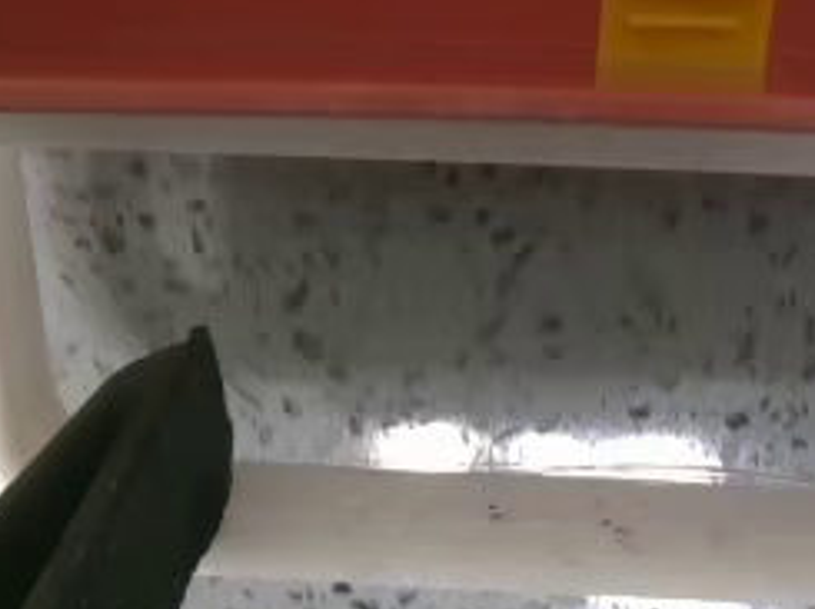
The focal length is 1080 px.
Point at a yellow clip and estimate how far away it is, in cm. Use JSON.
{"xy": [693, 4], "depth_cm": 9.6}
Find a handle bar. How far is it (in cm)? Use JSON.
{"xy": [627, 534], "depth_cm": 12.6}
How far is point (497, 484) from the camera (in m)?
0.131
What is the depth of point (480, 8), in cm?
12.7
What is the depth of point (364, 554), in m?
0.127
